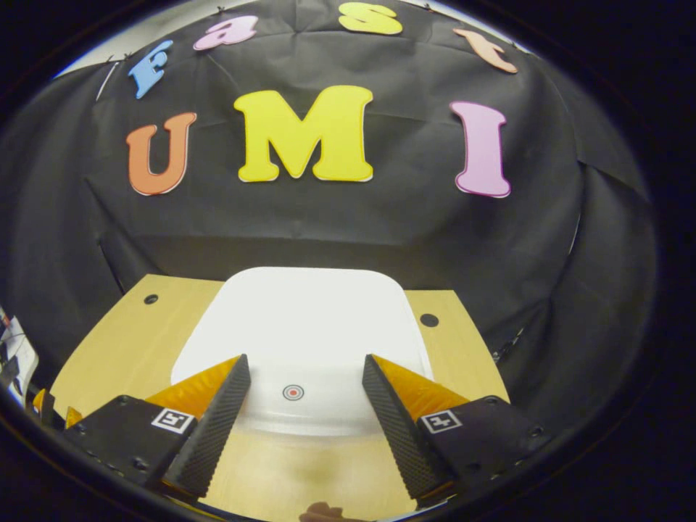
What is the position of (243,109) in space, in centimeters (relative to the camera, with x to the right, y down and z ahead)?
(-21.1, -38.8, 37.0)

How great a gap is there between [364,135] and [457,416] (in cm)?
49.9

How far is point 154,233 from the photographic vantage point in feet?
1.67

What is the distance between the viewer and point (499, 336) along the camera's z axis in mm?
651

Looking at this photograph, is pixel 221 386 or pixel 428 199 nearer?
pixel 221 386

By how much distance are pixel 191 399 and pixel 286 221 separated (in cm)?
47.3

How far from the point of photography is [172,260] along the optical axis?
1.829 ft

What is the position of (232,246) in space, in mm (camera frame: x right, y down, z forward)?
(-290, -43, 536)

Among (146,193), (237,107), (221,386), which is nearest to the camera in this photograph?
(221,386)

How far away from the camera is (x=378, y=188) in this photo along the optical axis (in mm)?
467

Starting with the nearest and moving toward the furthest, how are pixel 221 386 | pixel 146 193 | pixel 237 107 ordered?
1. pixel 221 386
2. pixel 237 107
3. pixel 146 193

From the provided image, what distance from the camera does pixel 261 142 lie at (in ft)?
1.36

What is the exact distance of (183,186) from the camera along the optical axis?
0.45 meters

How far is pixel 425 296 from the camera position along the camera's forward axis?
65.0 cm

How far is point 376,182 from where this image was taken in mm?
459

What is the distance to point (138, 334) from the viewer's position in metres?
0.38

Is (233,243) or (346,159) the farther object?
(233,243)

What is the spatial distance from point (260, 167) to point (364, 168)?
0.22 metres

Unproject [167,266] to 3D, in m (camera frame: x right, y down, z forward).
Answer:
(-0.558, 0.014, 0.567)

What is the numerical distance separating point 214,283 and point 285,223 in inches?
14.23

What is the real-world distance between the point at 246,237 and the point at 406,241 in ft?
1.24

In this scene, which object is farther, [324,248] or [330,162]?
[324,248]

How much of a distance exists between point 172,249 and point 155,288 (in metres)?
0.20
